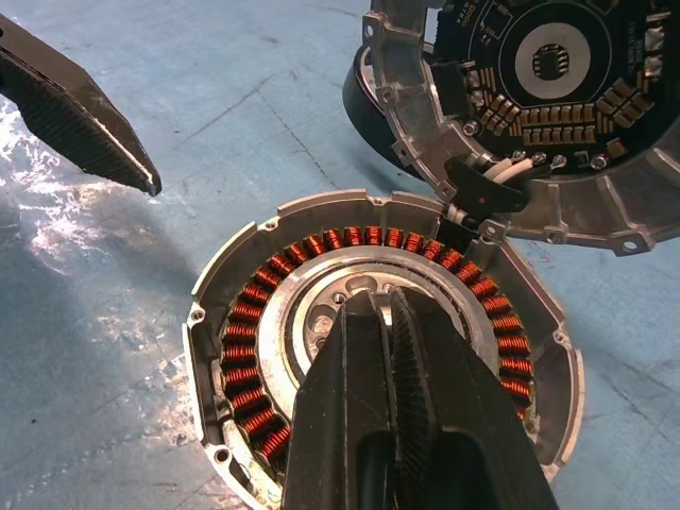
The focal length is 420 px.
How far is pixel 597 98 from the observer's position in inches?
3.34

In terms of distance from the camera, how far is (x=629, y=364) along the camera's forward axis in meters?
0.128

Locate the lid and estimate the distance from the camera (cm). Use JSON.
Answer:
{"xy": [542, 96], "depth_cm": 9.1}

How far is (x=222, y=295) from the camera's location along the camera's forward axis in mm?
107

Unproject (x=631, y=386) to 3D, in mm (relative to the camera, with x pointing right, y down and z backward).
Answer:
(89, 39, -123)

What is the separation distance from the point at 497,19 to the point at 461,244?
0.056 meters

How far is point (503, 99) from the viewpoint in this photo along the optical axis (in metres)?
0.096

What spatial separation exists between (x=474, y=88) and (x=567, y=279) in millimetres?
85

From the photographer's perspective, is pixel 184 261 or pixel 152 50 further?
pixel 152 50

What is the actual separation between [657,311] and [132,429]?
0.169m

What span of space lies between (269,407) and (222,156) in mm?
116

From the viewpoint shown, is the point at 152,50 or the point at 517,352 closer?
the point at 517,352

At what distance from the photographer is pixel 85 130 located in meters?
0.109

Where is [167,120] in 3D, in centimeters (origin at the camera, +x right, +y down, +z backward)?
(-7.6, -6.1, -18.8)

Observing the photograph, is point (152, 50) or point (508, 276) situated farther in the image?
point (152, 50)

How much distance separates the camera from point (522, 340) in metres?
0.100

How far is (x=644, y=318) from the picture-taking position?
0.456 feet

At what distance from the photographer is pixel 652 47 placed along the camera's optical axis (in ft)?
0.246
